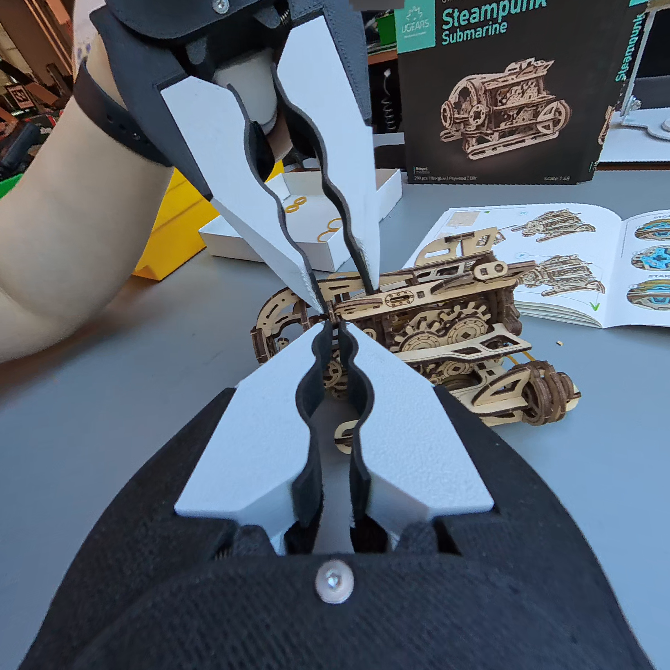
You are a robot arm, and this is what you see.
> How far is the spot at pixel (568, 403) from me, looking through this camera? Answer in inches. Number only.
5.8
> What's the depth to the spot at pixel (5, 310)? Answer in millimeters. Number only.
265
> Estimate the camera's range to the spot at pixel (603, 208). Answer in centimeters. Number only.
28.4
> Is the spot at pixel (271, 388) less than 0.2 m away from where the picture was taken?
Yep.
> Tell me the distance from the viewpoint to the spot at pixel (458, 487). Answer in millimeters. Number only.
66
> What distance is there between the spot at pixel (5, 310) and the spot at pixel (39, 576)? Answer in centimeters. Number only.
20.2
